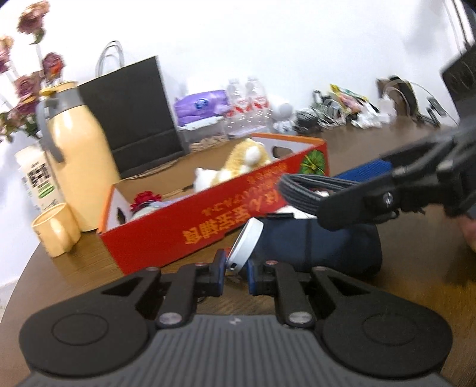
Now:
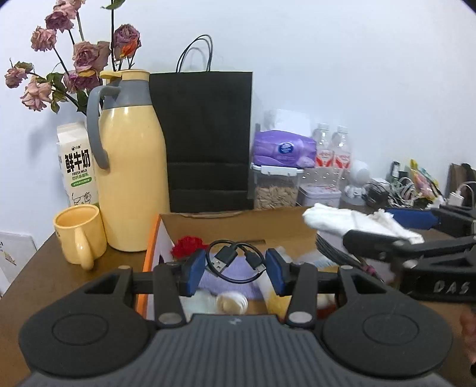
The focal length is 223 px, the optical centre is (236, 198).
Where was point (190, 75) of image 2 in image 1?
[109, 75]
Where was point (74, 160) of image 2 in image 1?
[36, 175]
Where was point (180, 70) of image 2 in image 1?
[101, 75]
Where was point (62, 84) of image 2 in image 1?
[11, 119]
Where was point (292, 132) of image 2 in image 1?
[205, 91]
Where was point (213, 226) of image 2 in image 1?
[158, 180]
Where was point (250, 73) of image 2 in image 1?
[155, 57]
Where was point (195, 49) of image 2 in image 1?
[109, 56]
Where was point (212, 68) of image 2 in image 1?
[125, 65]
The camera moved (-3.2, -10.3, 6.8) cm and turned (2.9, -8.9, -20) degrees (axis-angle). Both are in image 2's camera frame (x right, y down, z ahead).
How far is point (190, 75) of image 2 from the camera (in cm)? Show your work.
In image 1: (109, 75)
Lens distortion: too large to triangulate
Depth by eye ~ 41.1 cm
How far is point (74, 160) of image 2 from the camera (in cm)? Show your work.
In image 1: (36, 175)
Lens distortion: too large to triangulate
Depth by eye ~ 36.8 cm
